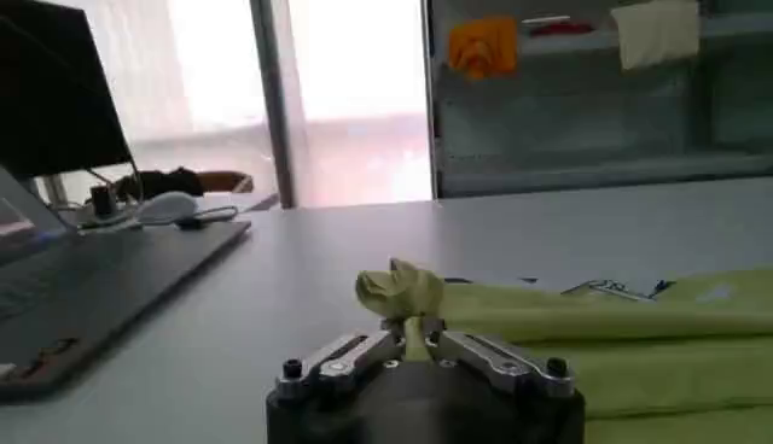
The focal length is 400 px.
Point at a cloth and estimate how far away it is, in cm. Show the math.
Location: (658, 25)
Opposite edges: (620, 39), (698, 23)
Size in the image = sqrt((698 - 620)**2 + (39 - 23)**2) = 80 px
True size ~ 19.3 cm
Depth = focal length * true size / size in the image = 400 * 19.3 / 80 = 96.5 cm
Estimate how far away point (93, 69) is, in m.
0.830
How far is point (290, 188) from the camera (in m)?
1.869
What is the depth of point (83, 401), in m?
0.224
